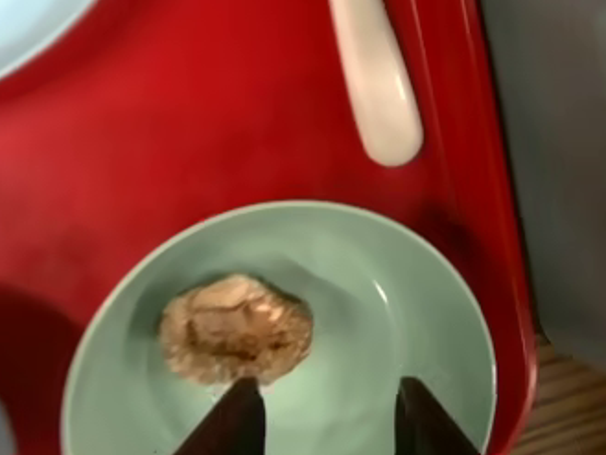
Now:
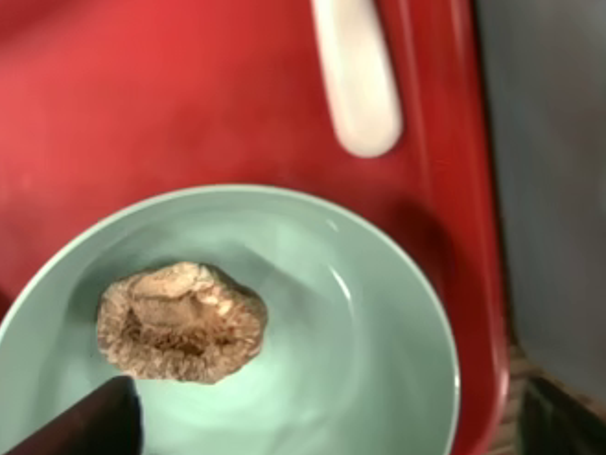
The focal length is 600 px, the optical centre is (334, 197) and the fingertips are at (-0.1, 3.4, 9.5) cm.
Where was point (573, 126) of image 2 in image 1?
[583, 126]
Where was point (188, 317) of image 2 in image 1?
[241, 325]
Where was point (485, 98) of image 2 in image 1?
[497, 104]
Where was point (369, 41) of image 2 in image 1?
[387, 58]
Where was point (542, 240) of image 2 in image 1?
[561, 233]
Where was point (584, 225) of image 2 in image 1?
[599, 216]
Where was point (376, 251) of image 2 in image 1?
[412, 253]
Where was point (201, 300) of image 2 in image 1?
[254, 308]
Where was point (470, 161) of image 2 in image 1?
[489, 163]
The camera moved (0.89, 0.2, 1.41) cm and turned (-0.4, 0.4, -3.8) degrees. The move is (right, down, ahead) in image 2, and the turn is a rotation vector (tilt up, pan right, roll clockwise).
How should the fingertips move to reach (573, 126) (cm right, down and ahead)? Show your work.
Match in image 1: (583, 126)
Lens distortion: small
With the camera's turn undone = (583, 126) rotated by (0.4, -0.4, 3.8) degrees = (583, 138)
Parallax in y = 138 - 126 = 12 px
Pixels from centre = 138 - 197 = -59 px
Depth = (focal length * move down - pixels from centre * move ahead) / parallax = (600 * 0.2 - (-59) * 1.41) / 12 = (120 - (-83.19)) / 12 = 203.19 / 12 = 16.9 cm
Right of the camera = (x - centre x) * depth / focal length = (573 - 334) * 16.9 / 600 = 6.7 cm
Down from the camera = (y - centre y) * depth / focal length = (126 - 197) * 16.9 / 600 = -2.0 cm
Offset = (right, down, depth) - fingertips = (6.7, -2.0, 16.9) - (-0.1, 3.4, 9.5) = (6.8, -5.4, 7.4) cm
Between the fingers? no
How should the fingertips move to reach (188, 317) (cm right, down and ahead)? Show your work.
Match in image 1: (241, 325)
Lens distortion: small
With the camera's turn undone = (241, 325) rotated by (0.4, -0.4, 3.8) degrees = (229, 314)
Parallax in x = 229 - 188 = 41 px
Pixels from centre = 229 - 334 = -105 px
Depth = (focal length * move right - pixels from centre * move ahead) / parallax = (600 * 0.89 - (-105) * 1.41) / 41 = (534 - (-148.05)) / 41 = 682.05 / 41 = 16.6 cm
Right of the camera = (x - centre x) * depth / focal length = (188 - 334) * 16.6 / 600 = -4.0 cm
Down from the camera = (y - centre y) * depth / focal length = (317 - 197) * 16.6 / 600 = 3.3 cm
Offset = (right, down, depth) - fingertips = (-4.0, 3.3, 16.6) - (-0.1, 3.4, 9.5) = (-3.9, -0.1, 7.1) cm
Between the fingers? no
